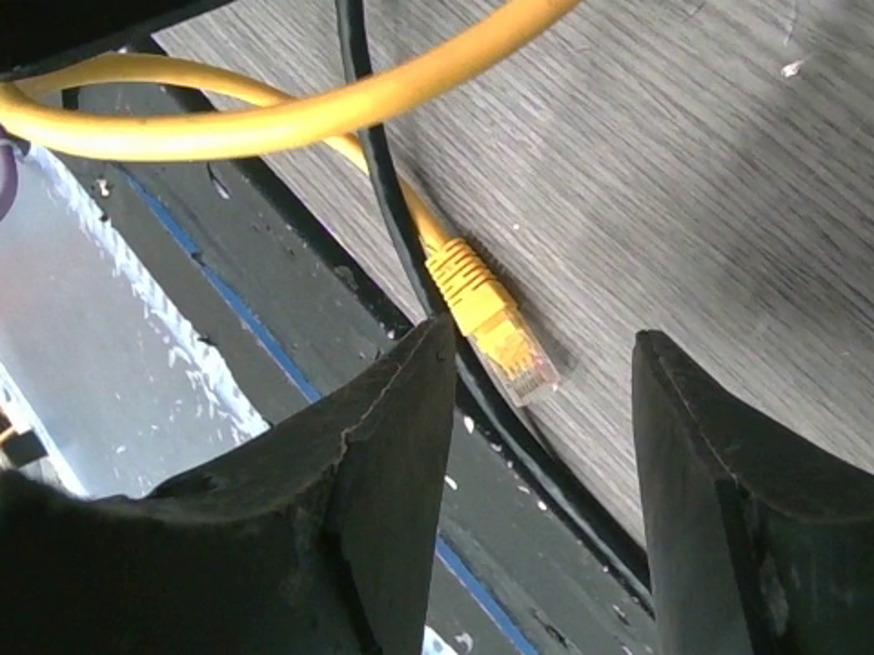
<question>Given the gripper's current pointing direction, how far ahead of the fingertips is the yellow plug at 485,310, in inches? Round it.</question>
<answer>~1 inch.</answer>
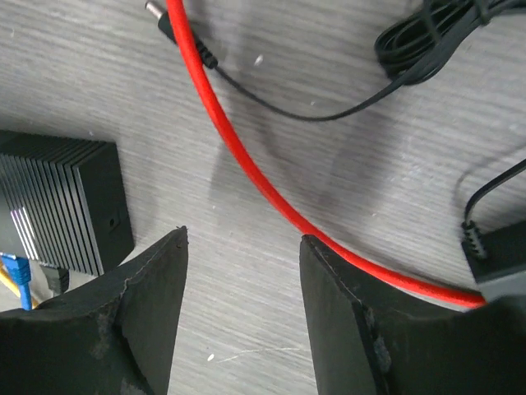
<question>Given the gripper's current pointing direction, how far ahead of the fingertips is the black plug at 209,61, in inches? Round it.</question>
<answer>~2 inches.</answer>
